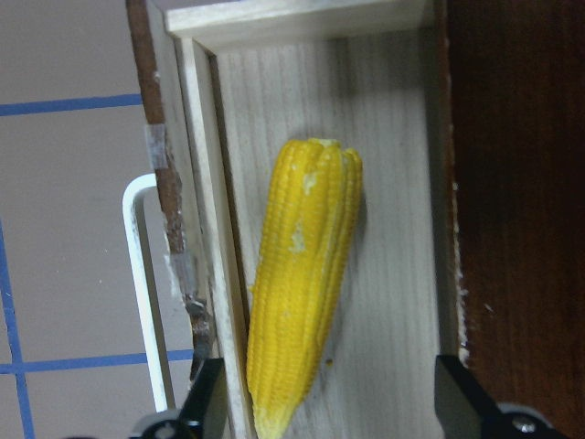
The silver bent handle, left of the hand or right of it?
Left, judging by the image.

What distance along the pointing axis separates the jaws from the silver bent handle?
Estimated 95 mm.

